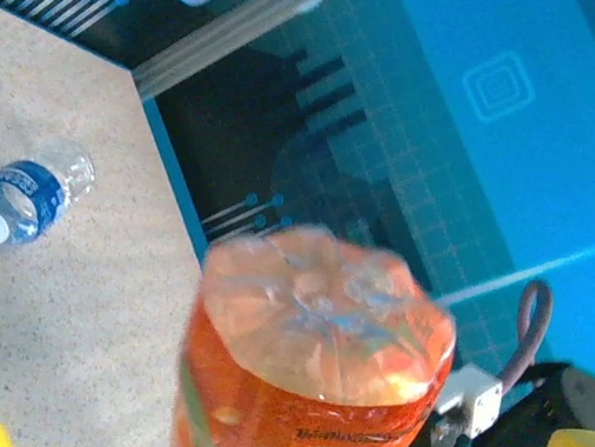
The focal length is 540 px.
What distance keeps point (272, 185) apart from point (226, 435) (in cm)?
73.1

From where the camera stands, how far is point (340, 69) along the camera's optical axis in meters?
0.802

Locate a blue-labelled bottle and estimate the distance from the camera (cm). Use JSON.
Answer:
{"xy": [24, 197], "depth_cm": 43.0}

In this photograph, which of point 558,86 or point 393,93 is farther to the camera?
point 393,93

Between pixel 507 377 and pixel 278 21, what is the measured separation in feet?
2.352

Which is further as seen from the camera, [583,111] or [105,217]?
[583,111]

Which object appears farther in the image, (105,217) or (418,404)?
(105,217)

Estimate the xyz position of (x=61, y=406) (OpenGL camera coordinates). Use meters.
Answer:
(-0.207, -0.160, -0.449)

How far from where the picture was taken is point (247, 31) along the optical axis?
83.1cm

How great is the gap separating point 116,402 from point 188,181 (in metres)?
0.440

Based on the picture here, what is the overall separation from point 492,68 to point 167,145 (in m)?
0.499

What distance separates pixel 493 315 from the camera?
732 mm

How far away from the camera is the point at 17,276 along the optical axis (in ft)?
1.526

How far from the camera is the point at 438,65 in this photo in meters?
0.760

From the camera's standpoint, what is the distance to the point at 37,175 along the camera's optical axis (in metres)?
0.452

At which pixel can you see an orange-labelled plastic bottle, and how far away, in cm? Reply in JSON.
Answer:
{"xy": [299, 438], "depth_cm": 10.4}

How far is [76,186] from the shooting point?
50.8 centimetres

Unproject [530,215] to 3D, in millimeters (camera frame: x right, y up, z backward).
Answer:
(306, 9, -721)

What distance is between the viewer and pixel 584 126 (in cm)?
70.4
